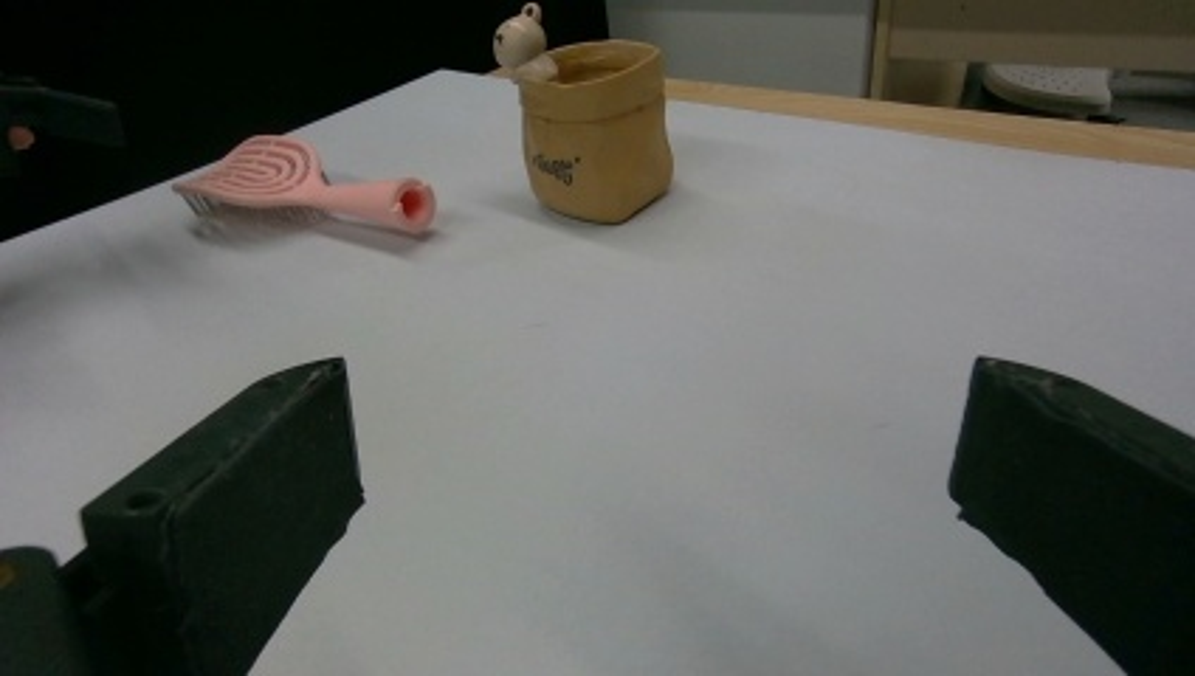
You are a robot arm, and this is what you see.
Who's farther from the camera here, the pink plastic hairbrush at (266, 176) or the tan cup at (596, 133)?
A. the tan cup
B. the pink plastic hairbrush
B.
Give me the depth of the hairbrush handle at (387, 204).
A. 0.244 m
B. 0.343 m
B.
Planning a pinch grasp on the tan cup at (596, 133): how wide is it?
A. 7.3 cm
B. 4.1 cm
A.
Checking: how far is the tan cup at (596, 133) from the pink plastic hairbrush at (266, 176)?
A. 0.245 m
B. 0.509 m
A.
